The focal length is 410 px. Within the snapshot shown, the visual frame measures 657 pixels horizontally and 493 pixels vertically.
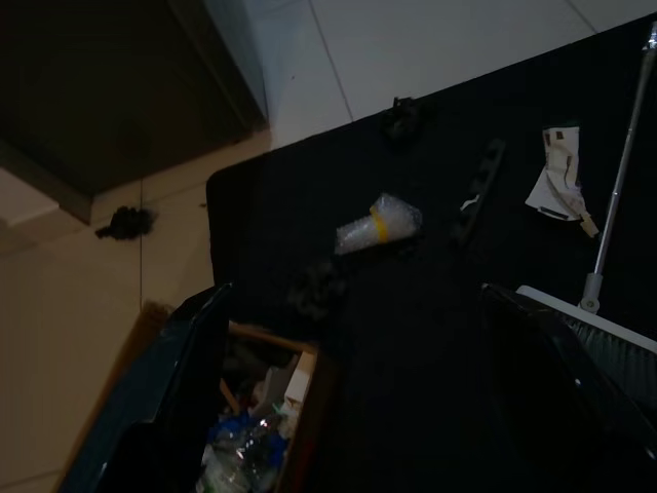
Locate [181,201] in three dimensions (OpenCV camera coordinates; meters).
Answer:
(-0.295, -0.090, 0.800)

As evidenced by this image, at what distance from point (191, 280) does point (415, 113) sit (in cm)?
48.1

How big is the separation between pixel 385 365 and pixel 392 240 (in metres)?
0.180

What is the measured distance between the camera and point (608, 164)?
1.939 ft

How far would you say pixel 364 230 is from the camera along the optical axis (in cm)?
59.7

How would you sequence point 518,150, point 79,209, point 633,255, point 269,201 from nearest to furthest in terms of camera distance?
point 633,255
point 518,150
point 269,201
point 79,209

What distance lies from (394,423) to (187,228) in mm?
505

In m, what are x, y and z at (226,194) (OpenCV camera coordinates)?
(-0.195, -0.099, 0.762)

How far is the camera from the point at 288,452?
0.425m

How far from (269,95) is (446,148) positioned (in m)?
0.404

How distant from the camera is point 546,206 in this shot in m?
0.572

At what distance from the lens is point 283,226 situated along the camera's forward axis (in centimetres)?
69.3

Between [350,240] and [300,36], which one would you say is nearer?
[350,240]

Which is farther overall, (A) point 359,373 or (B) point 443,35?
(B) point 443,35

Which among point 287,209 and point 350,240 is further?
point 287,209

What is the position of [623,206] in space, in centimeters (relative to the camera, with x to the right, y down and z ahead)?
(40.6, -5.6, 56.0)

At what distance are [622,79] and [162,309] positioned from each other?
786 millimetres

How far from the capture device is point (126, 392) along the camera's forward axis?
6.7cm

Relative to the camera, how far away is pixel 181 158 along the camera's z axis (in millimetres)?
830

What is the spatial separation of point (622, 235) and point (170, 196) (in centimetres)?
76.8

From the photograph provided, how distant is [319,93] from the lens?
82.6 cm

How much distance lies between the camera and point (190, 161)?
0.838 meters

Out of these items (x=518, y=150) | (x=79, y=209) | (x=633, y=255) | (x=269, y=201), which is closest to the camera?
(x=633, y=255)
